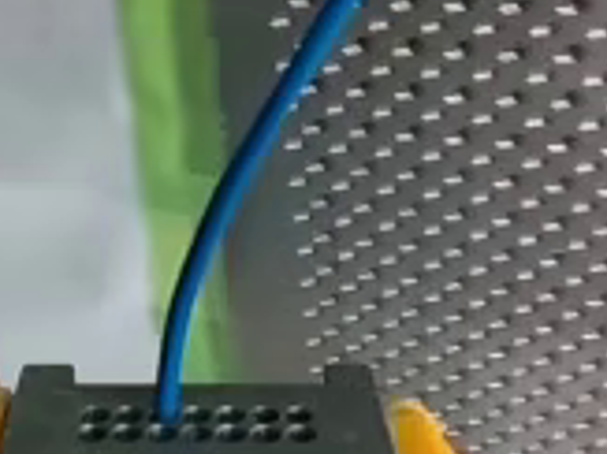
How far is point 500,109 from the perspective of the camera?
0.462 metres

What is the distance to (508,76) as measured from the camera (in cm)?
45.1

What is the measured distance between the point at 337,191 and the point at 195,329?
131 millimetres

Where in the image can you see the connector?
[199, 444]

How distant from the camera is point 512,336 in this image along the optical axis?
0.537m

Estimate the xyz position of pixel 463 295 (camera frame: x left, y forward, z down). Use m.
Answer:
(-0.073, 0.528, 0.032)

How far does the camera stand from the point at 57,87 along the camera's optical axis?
515 millimetres

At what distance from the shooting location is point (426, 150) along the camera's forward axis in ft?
1.586

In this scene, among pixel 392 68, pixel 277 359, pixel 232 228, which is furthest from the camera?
pixel 277 359

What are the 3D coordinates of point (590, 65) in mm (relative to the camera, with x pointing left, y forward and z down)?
(-107, 441, -61)

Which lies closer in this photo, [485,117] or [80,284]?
[485,117]

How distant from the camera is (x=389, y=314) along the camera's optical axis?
0.548 metres

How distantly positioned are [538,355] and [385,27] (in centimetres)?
18.1

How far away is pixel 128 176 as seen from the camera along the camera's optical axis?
53.6 centimetres

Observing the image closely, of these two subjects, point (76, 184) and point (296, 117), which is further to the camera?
point (76, 184)

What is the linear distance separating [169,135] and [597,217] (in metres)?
0.189

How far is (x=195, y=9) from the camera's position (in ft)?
1.534

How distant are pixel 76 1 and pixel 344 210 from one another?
0.151 m
